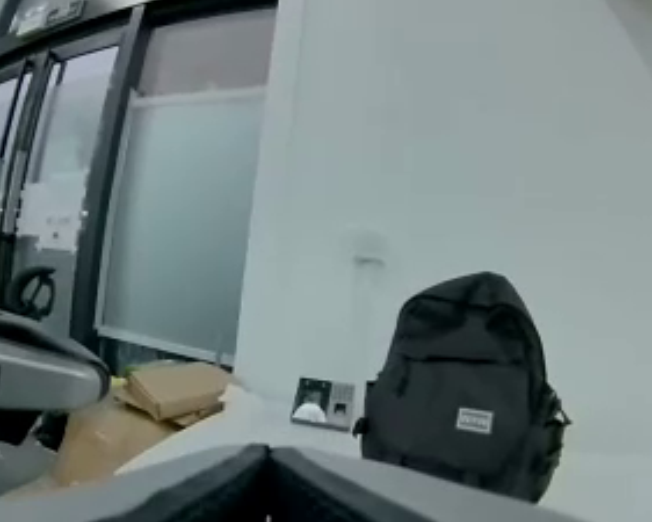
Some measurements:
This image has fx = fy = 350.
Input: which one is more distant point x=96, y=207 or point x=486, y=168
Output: point x=96, y=207
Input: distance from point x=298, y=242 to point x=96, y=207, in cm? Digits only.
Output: 114.6
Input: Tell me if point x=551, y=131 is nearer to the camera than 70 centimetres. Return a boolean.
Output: False
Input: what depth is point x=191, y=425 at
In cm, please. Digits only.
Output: 79.6
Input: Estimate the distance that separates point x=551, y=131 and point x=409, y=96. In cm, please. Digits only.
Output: 46.7
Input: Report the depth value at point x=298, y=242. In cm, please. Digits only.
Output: 109.5
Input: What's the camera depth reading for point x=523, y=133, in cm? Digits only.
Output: 104.6
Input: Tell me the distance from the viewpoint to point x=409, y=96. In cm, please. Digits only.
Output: 110.2
